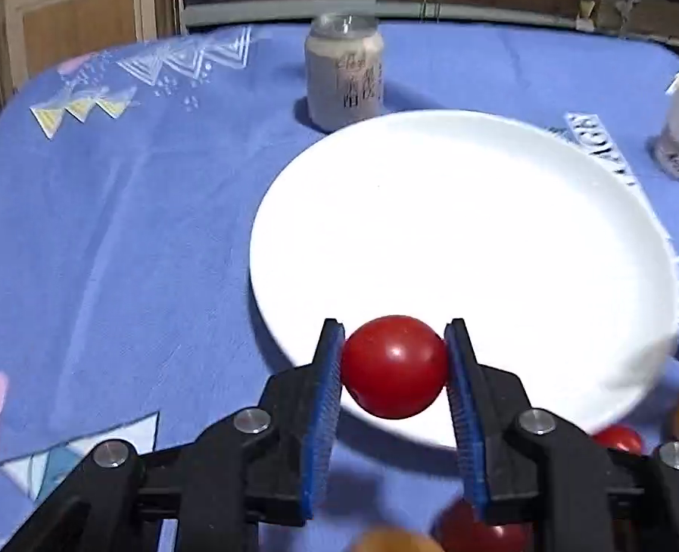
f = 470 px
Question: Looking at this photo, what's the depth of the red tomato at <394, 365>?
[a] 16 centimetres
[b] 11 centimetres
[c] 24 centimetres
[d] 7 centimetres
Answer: [b] 11 centimetres

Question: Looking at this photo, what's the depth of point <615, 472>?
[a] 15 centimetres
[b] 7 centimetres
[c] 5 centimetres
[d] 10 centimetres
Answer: [b] 7 centimetres

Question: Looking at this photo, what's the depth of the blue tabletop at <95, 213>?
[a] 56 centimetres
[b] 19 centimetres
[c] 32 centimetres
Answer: [c] 32 centimetres

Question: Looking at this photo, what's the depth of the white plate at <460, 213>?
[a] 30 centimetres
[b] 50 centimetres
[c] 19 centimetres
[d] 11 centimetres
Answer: [a] 30 centimetres

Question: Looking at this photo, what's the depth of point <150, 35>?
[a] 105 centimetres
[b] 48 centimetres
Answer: [a] 105 centimetres

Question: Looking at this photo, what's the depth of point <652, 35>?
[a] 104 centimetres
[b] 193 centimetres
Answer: [a] 104 centimetres

